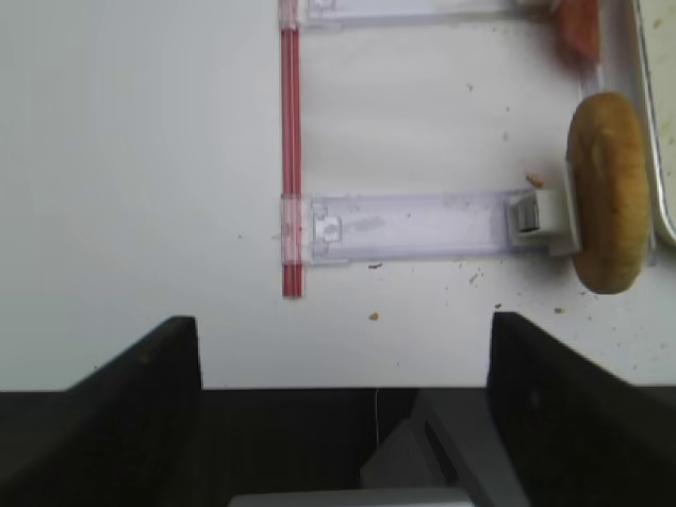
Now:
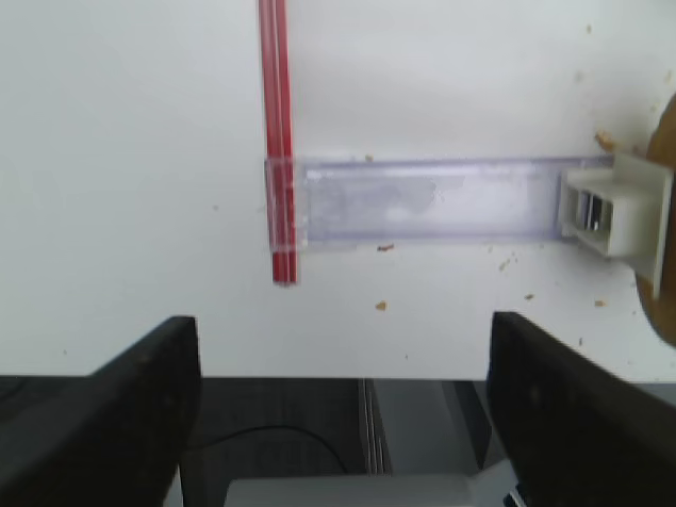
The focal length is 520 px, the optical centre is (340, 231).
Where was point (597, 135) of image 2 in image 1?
[528, 177]
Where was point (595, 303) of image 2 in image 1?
[554, 310]
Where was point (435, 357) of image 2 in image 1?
[424, 366]
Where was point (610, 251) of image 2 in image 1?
[541, 225]
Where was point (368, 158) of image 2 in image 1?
[360, 196]
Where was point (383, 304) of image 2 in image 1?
[376, 315]
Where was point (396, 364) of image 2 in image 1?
[389, 375]
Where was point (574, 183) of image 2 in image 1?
[514, 203]
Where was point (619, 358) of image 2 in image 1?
hidden
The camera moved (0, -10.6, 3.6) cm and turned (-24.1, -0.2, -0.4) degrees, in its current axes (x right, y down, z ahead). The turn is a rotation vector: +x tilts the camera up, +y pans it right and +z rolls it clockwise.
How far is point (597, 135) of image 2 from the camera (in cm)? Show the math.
In image 1: (528, 177)
Lens distortion: small
Without the rotation = (528, 177) rotated by (24.1, 0.2, 0.4) degrees = (559, -68)
Parallax in y = -68 - 135 = -203 px
Pixels from centre = -68 - 231 = -299 px
Depth = (focal length · move down - pixels from centre · move ahead) / parallax = (520 · (-10.6) - (-299) · 3.6) / (-203) = (-5512 - (-1076.4)) / (-203) = -4435.6 / (-203) = 21.9 cm
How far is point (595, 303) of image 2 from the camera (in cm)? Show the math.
In image 1: (554, 310)
Lens distortion: small
Without the rotation = (554, 310) rotated by (24.1, 0.2, 0.4) degrees = (562, 89)
Parallax in y = 89 - 303 = -214 px
Pixels from centre = 89 - 231 = -142 px
Depth = (focal length · move down - pixels from centre · move ahead) / parallax = (520 · (-10.6) - (-142) · 3.6) / (-214) = (-5512 - (-511.2)) / (-214) = -5000.8 / (-214) = 23.4 cm
